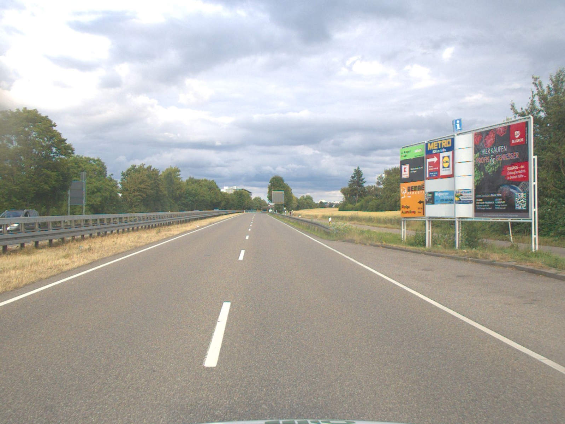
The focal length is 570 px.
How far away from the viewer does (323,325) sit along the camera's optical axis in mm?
7640

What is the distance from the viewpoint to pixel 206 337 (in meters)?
7.00

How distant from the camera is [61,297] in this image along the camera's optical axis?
32.6 ft

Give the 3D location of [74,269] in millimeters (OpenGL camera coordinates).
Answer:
(-5127, -1362, -14059)

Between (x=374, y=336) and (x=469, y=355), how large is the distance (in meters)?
1.27

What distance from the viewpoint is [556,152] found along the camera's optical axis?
90.0 ft

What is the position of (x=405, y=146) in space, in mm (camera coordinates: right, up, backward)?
(5103, 2605, -23702)

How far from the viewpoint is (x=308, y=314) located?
863 centimetres

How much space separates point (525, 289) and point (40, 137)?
4637 cm

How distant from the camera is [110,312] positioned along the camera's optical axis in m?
8.64

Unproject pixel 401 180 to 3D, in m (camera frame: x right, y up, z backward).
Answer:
(4.95, 1.26, -23.70)

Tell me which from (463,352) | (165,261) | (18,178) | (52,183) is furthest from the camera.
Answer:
(52,183)

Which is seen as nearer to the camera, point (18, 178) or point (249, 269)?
point (249, 269)

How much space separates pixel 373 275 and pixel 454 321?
5.67 meters

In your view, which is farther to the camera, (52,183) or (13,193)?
(52,183)

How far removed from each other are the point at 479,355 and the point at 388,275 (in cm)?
755

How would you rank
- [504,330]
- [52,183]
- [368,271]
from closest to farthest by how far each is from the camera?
1. [504,330]
2. [368,271]
3. [52,183]

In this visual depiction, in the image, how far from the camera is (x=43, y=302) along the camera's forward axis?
9301 millimetres

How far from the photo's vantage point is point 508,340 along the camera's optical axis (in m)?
6.88

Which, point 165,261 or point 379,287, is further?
point 165,261

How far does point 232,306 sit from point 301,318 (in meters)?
1.48

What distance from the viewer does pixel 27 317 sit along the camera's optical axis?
816cm

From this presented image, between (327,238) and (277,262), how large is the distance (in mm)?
14071
